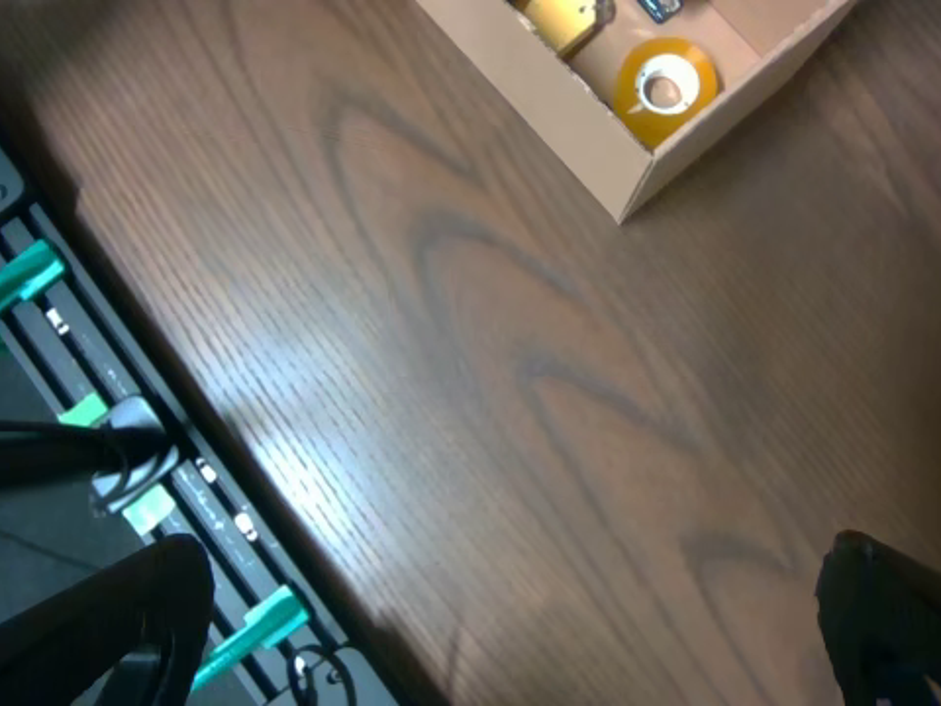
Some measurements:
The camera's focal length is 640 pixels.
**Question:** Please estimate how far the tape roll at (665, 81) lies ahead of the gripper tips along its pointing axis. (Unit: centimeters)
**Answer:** approximately 31.7 centimeters

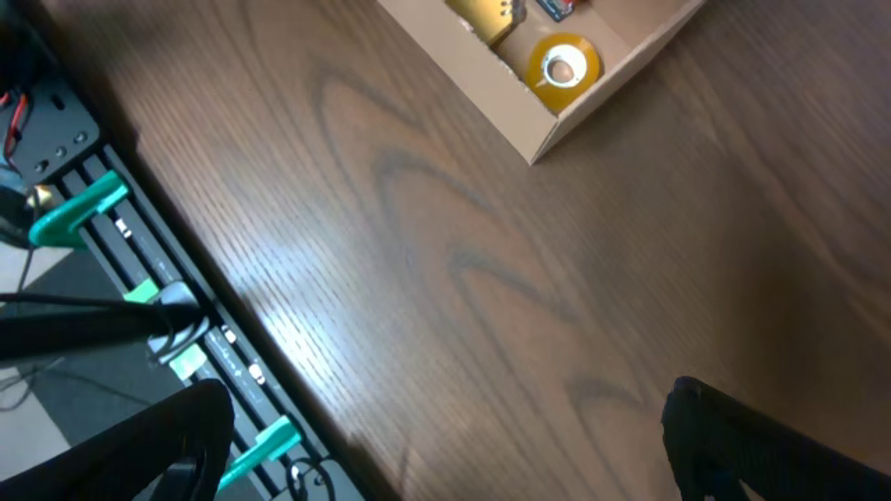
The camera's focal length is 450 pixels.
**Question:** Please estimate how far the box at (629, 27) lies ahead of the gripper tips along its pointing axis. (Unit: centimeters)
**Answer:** approximately 34.0 centimeters

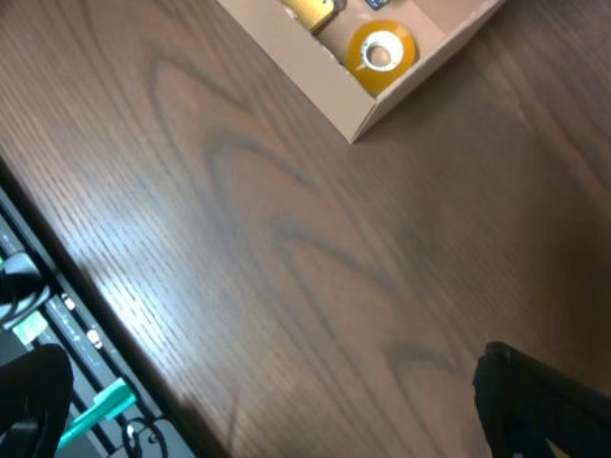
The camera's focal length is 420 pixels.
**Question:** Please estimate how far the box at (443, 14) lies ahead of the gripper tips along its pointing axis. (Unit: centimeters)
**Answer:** approximately 33.9 centimeters

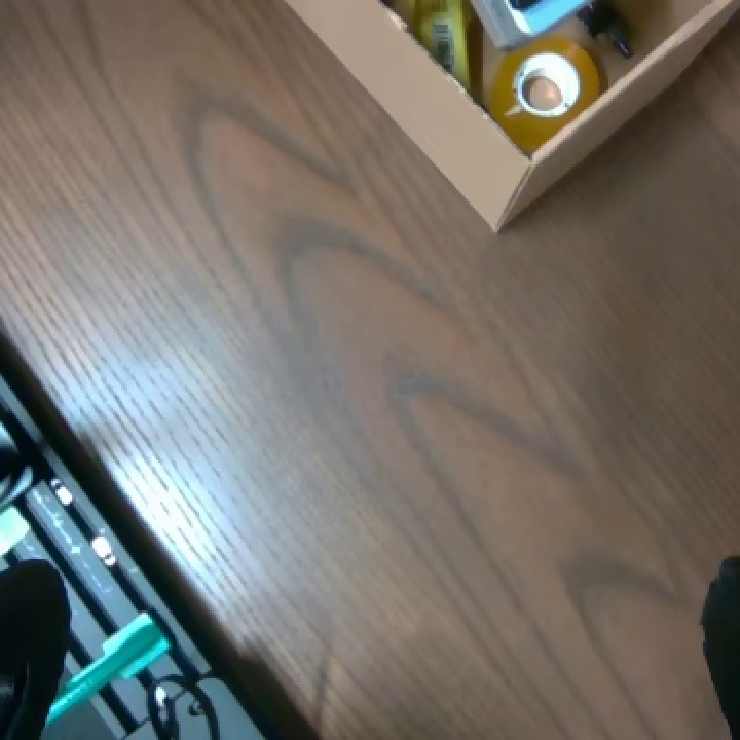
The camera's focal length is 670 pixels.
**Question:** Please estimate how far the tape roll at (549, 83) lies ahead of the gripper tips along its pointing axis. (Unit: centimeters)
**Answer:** approximately 31.5 centimeters

